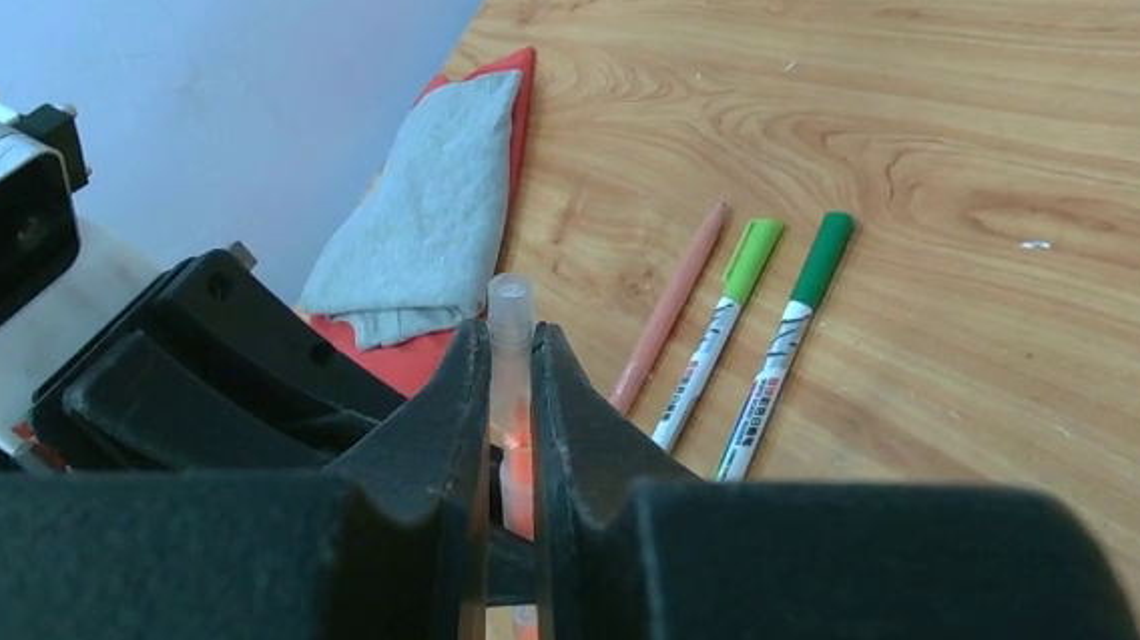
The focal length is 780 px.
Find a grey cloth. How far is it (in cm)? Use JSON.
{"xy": [402, 271], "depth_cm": 53.0}
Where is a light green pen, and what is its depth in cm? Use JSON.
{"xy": [759, 239], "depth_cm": 35.0}
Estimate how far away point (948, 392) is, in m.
0.267
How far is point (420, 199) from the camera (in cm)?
55.6
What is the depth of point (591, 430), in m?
0.092
